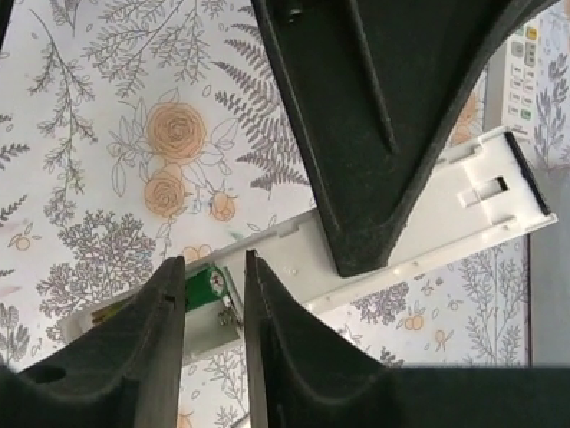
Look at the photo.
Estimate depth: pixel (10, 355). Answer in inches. ~12.0in
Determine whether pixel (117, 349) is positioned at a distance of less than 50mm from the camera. no
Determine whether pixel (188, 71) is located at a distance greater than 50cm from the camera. no
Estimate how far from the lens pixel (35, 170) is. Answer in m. ~0.315m
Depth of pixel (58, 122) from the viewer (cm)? ~32.2cm
